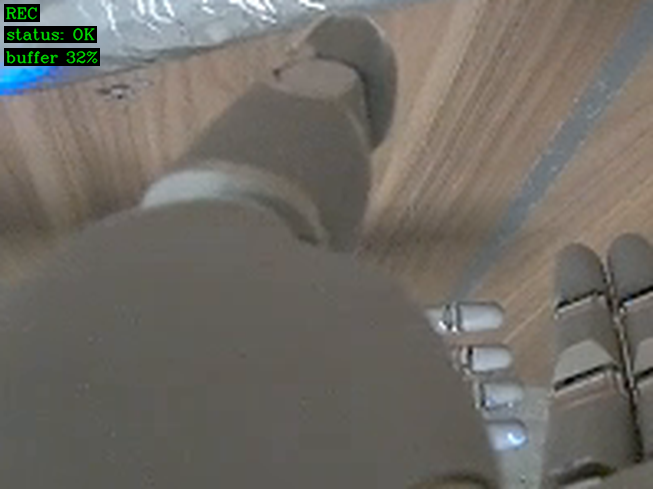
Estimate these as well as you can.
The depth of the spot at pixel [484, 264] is 53.8 cm.
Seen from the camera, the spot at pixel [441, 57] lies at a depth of 33.7 cm.
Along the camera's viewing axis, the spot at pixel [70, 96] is 39.3 cm out.
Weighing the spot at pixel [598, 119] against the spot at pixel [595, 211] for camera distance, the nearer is the spot at pixel [598, 119].
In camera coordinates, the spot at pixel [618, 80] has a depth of 33.6 cm.
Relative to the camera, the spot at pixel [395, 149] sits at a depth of 40.8 cm.
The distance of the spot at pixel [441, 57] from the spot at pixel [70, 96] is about 16.7 cm.
